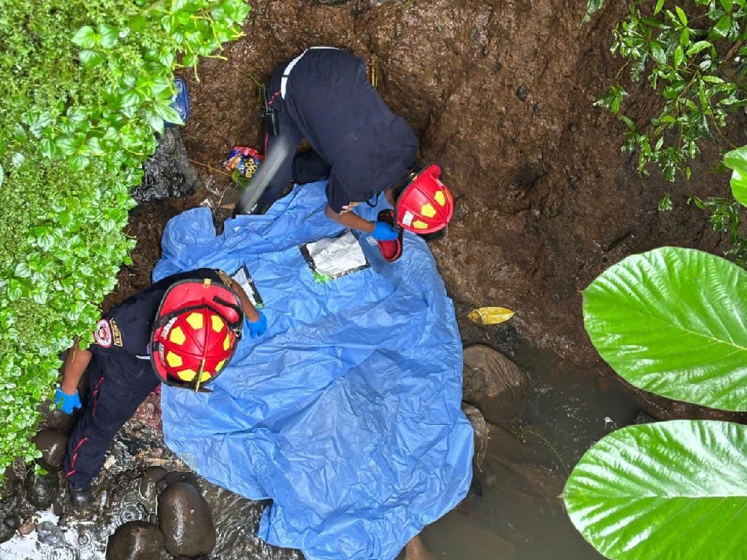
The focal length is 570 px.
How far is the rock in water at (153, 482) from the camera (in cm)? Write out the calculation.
Endpoints: (159, 466), (144, 498)
Real size: about 20.6 cm
Apparent size = sqrt((159 - 144)^2 + (498 - 466)^2) = 35 px
Depth = focal length * real size / apparent size = 570 * 20.6 / 35 = 335.5 cm
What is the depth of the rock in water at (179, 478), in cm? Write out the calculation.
Endpoints: (156, 487), (197, 482)
Real size: about 25.2 cm
Apparent size = sqrt((197 - 156)^2 + (487 - 482)^2) = 41 px
Depth = focal length * real size / apparent size = 570 * 25.2 / 41 = 350.3 cm
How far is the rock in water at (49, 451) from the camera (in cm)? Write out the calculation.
Endpoints: (50, 428), (50, 469)
Real size: about 23.1 cm
Apparent size = 469 - 428 = 41 px
Depth = focal length * real size / apparent size = 570 * 23.1 / 41 = 321.1 cm
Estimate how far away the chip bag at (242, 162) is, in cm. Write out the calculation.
Endpoints: (255, 149), (240, 176)
Real size: about 19.4 cm
Apparent size = sqrt((255 - 240)^2 + (176 - 149)^2) = 31 px
Depth = focal length * real size / apparent size = 570 * 19.4 / 31 = 356.7 cm
